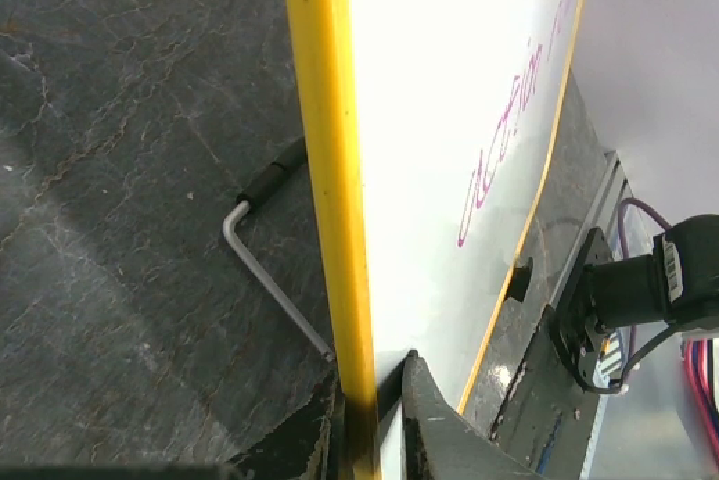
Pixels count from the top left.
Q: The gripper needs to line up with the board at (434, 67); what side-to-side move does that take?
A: The sideways correction needed to align the end effector with the board at (434, 67) is 1.2 cm right.
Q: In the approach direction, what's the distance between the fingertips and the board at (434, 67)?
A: In the pointing direction, the distance still to close between the jaws and the board at (434, 67) is 2.0 cm.
